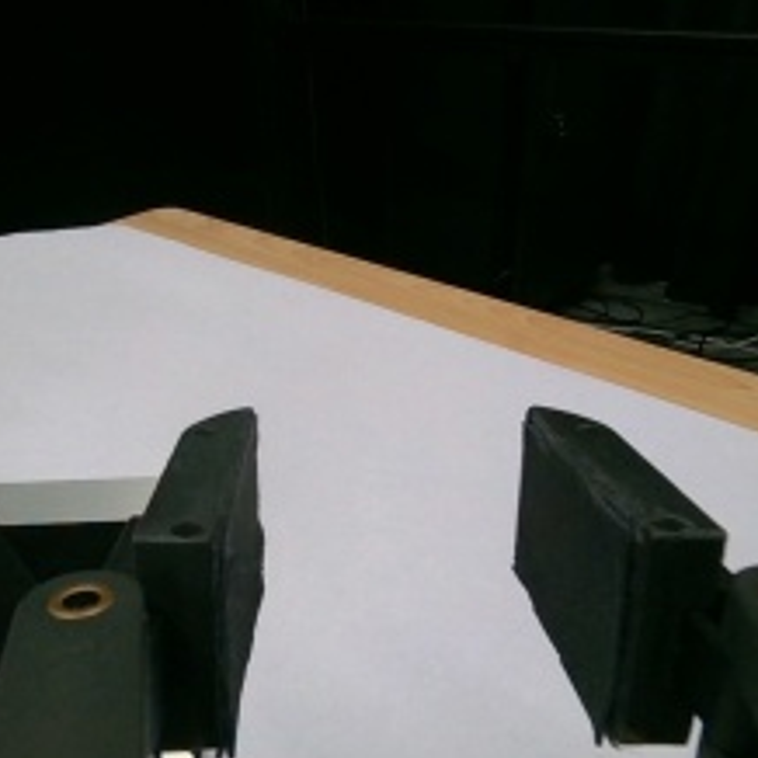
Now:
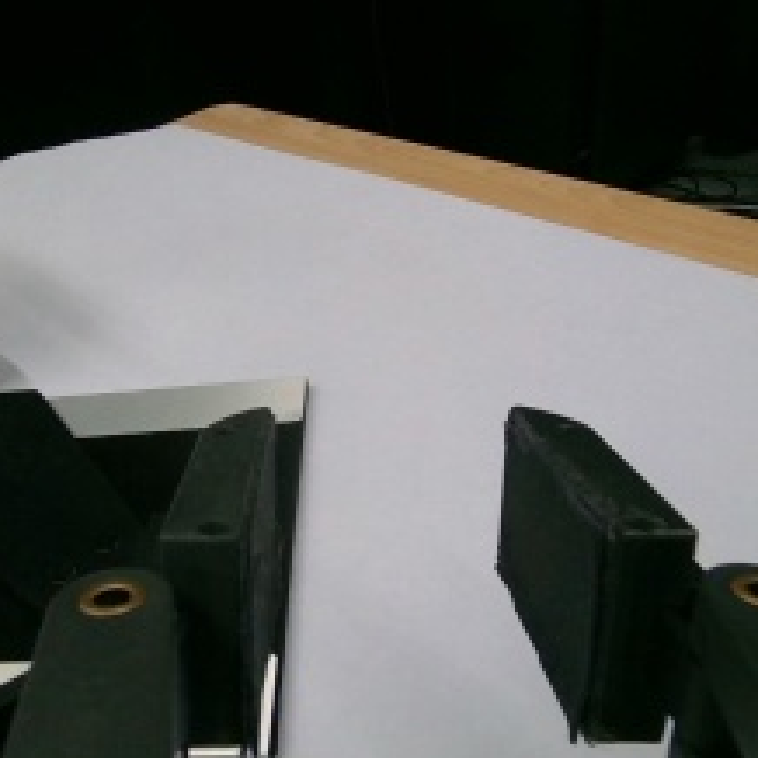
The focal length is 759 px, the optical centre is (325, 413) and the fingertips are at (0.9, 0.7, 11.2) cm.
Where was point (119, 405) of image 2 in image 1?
[46, 494]
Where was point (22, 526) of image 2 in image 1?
out of view
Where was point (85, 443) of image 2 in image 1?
[7, 530]
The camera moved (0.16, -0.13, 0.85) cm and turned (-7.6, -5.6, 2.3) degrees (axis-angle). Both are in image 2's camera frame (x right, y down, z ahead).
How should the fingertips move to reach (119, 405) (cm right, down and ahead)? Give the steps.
In image 1: (46, 494)
Lens distortion: small, but the shift is too small to rely on once the turn is undone
Depth by eye ≈ 31.6 cm
Right of the camera = (x - centre x) * depth / focal length = (119 - 325) * 31.6 / 759 = -8.6 cm
Down from the camera = (y - centre y) * depth / focal length = (405 - 413) * 31.6 / 759 = -0.3 cm
Offset = (right, down, depth) - fingertips = (-8.6, -0.3, 31.6) - (0.9, 0.7, 11.2) = (-9.5, -1.0, 20.4) cm
Is that point where the fingertips would close? no
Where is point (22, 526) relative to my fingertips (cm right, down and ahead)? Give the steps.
In image 1: out of view, so can't triangulate
Depth by eye ≈ 25.9 cm
Right of the camera = (x - centre x) * depth / focal length = (22 - 325) * 25.9 / 759 = -10.3 cm
Down from the camera = (y - centre y) * depth / focal length = (526 - 413) * 25.9 / 759 = 3.9 cm
Offset = (right, down, depth) - fingertips = (-10.3, 3.9, 25.9) - (0.9, 0.7, 11.2) = (-11.2, 3.2, 14.7) cm
Is that point where the fingertips would close? no
